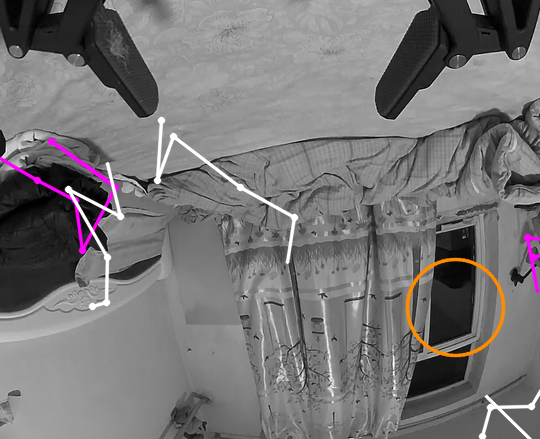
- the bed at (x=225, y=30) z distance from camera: 0.2 m
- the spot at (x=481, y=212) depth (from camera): 1.3 m
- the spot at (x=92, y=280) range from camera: 0.9 m
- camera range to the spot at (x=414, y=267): 1.2 m
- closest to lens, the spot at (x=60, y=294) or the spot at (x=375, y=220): the spot at (x=60, y=294)
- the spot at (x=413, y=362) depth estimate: 1.3 m
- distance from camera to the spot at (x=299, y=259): 1.4 m
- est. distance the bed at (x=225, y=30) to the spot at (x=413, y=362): 1.8 m
